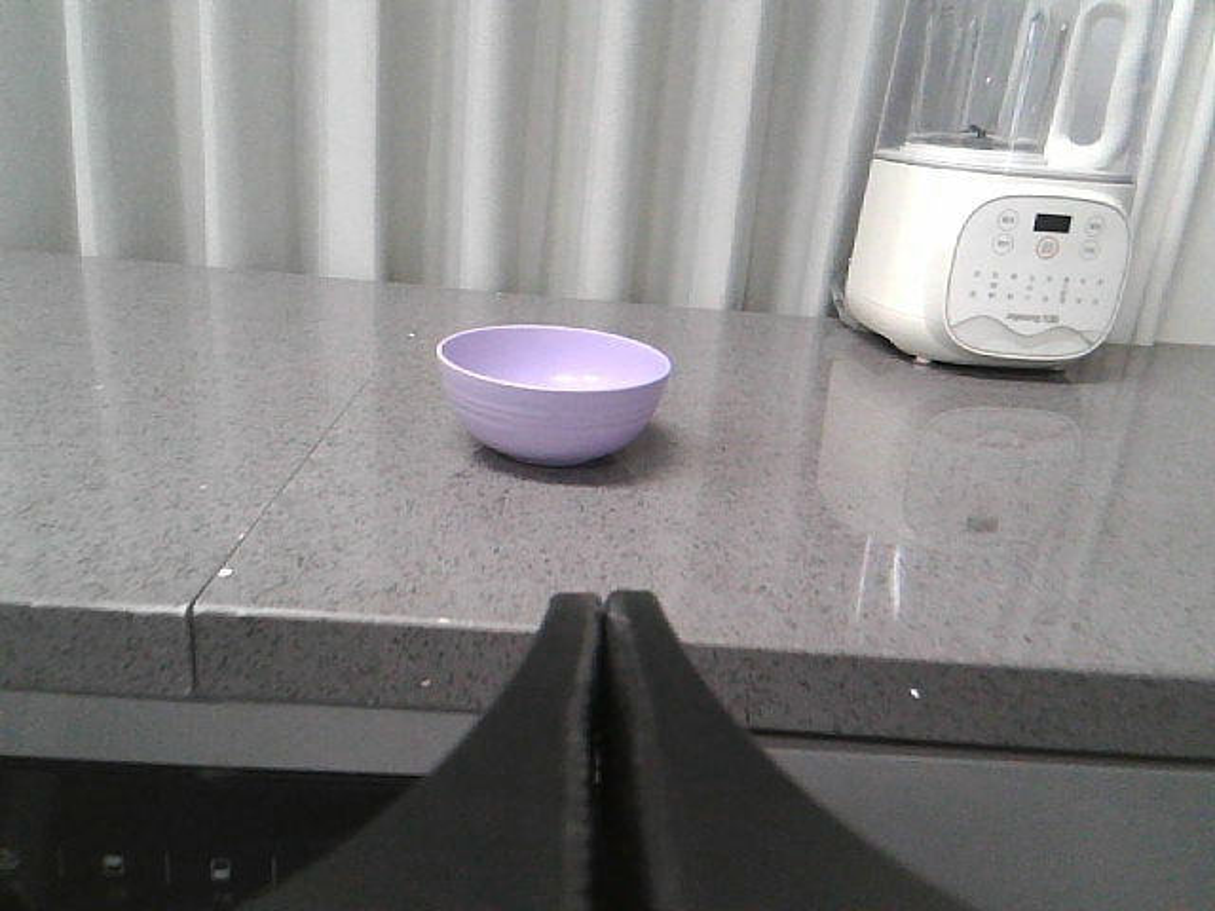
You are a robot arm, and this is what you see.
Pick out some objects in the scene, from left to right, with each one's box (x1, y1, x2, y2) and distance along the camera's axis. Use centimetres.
purple bowl: [437, 325, 672, 467]; 47.6 cm
white blender: [843, 0, 1162, 366]; 75.1 cm

